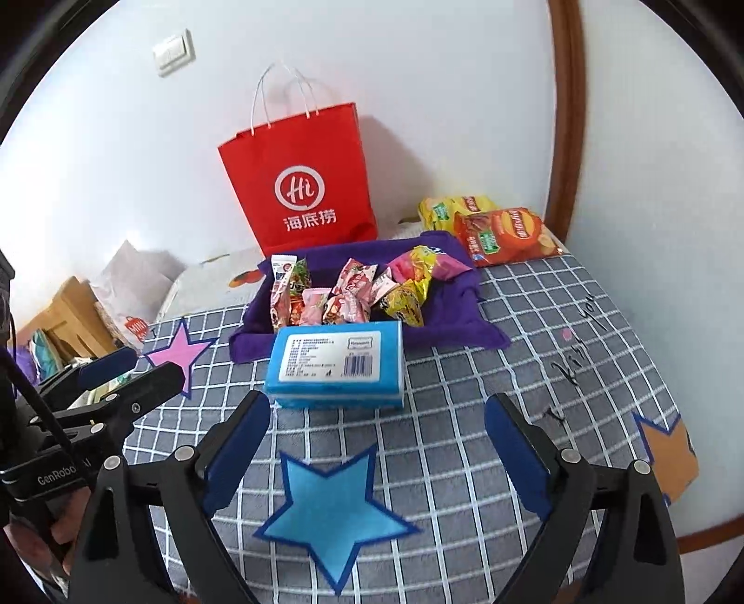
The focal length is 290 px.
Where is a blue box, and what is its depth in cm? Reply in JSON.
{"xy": [319, 365], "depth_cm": 30.7}
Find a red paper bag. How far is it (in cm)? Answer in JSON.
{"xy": [298, 170], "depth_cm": 40.4}
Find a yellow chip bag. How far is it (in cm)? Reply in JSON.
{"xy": [437, 213], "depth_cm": 51.3}
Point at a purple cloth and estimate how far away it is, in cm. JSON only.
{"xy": [453, 321], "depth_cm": 36.8}
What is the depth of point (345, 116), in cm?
35.0
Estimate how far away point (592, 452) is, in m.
0.231
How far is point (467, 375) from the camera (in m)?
0.337
